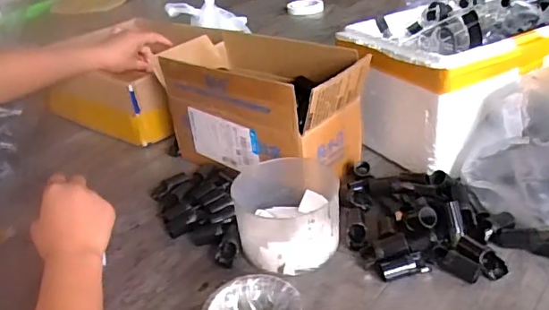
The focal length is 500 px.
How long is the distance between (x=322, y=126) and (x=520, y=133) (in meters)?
0.213

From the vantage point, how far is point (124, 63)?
86.9 centimetres

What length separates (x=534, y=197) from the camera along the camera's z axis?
0.522 m

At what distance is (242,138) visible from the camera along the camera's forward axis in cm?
64.0

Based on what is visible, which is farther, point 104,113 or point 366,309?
point 104,113

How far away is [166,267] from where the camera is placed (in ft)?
1.819

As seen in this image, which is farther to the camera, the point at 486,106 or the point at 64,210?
the point at 486,106

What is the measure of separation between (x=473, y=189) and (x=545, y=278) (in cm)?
12.7

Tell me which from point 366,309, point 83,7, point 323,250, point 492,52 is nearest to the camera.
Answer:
point 366,309

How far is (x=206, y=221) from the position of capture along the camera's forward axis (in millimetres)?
595

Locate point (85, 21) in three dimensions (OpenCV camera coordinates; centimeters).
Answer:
(-65.0, -45.7, 172.6)

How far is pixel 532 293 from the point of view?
47.0 cm

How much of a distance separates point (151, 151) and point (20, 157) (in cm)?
20.1

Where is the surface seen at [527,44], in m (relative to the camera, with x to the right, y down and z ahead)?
(0.305, -0.134, 0.607)

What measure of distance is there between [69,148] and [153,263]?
33.0cm

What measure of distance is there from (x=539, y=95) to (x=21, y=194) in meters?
0.706

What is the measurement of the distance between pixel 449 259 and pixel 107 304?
34.7 centimetres

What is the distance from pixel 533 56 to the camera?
2.030ft

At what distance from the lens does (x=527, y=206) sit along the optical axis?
525 mm

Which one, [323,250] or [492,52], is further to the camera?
[492,52]

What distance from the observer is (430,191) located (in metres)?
0.576

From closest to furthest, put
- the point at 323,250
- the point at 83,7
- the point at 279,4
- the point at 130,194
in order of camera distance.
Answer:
1. the point at 323,250
2. the point at 130,194
3. the point at 279,4
4. the point at 83,7

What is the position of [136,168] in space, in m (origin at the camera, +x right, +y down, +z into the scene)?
(-0.203, 0.020, 0.737)
